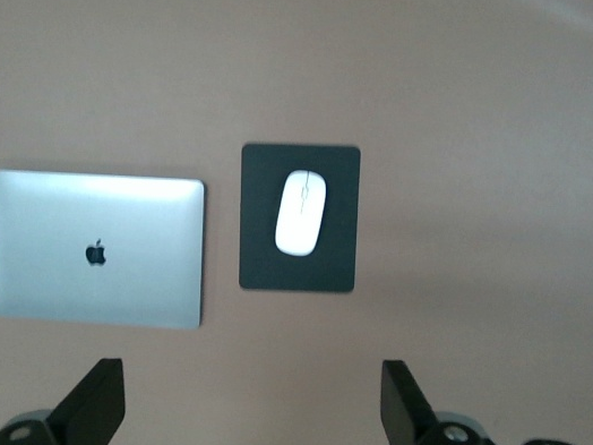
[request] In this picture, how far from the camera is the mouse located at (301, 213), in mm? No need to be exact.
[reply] 596
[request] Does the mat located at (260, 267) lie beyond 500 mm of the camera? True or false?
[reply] True.
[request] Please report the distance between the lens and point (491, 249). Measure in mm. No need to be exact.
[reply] 631
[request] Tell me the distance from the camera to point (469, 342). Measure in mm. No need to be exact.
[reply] 647
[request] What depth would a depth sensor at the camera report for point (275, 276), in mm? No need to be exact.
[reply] 628
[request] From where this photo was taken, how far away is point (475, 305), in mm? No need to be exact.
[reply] 640
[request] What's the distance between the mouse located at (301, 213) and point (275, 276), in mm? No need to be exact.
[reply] 102
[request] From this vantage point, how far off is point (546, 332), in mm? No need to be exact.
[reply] 648
